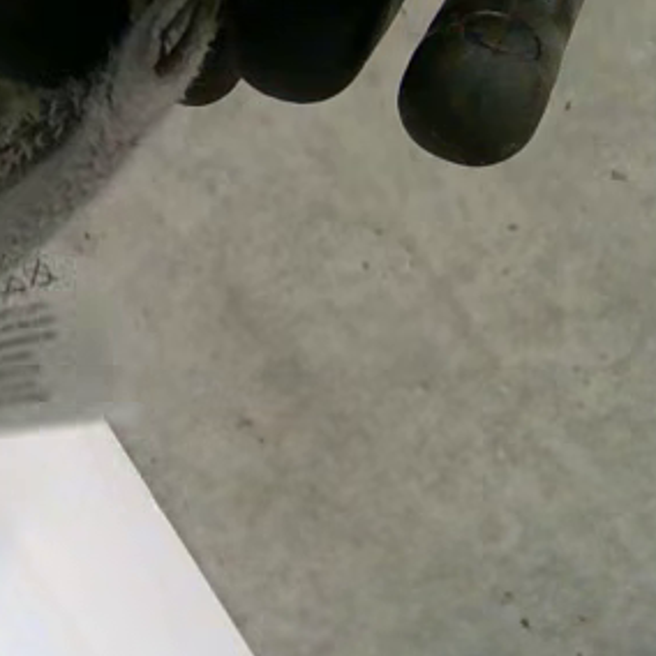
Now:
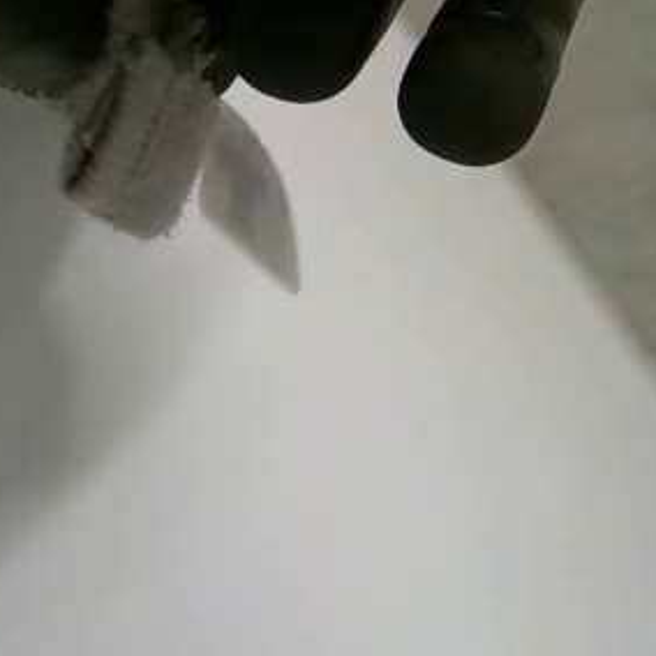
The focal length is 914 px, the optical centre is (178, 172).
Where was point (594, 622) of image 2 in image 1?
out of view
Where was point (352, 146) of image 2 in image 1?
out of view
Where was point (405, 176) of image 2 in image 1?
[12, 500]
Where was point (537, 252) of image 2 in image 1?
[134, 550]
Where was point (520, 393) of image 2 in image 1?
out of view
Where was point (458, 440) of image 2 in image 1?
out of view
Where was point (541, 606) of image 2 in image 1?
out of view
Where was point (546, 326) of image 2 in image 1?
[126, 620]
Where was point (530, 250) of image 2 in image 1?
[126, 550]
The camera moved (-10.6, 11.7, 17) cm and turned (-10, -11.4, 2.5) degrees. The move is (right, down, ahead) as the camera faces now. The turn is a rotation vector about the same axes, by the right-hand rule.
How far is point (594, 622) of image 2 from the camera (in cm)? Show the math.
Same point in image 1: out of view, so can't triangulate
Depth ≈ 42.1 cm
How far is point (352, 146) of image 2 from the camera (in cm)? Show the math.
Same point in image 1: out of view, so can't triangulate
Depth ≈ 50.1 cm
